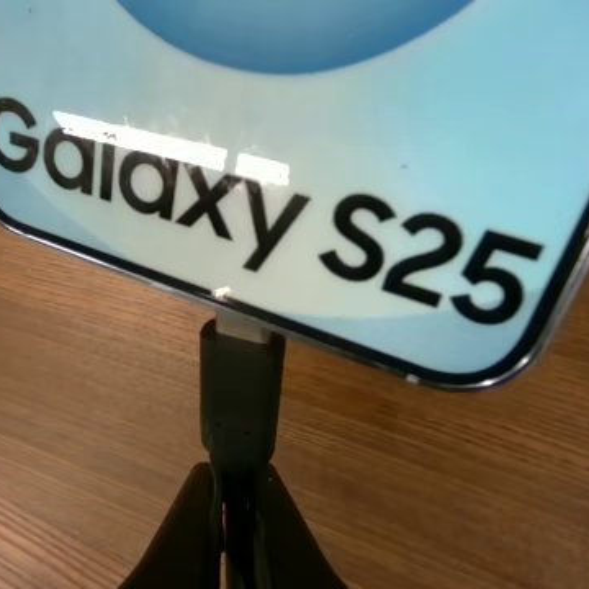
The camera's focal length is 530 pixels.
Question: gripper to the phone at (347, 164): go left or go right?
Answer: I'd say right.

